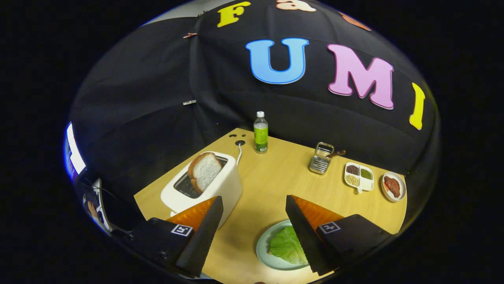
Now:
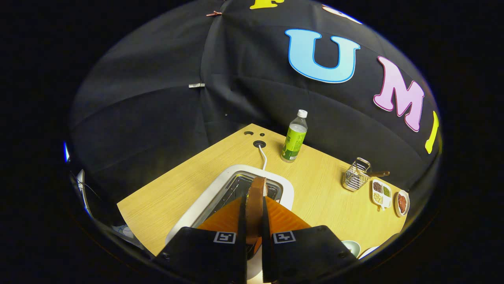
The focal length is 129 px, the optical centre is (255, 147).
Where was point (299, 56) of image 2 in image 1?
[259, 66]
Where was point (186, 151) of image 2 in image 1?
[188, 156]
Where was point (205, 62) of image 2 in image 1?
[192, 82]
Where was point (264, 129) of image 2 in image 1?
[245, 131]
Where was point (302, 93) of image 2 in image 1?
[268, 97]
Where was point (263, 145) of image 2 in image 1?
[242, 143]
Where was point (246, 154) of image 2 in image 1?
[228, 151]
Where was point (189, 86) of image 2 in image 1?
[184, 103]
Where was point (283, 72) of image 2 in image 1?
[250, 82]
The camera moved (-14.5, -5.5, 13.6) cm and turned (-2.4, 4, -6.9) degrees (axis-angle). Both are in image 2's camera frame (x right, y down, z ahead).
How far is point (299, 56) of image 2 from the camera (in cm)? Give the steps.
Same point in image 1: (259, 66)
Lens distortion: too large to triangulate
Estimated depth ≈ 39.8 cm
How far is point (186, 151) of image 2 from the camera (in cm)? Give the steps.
Same point in image 1: (188, 156)
Lens distortion: too large to triangulate
Estimated depth ≈ 73.6 cm
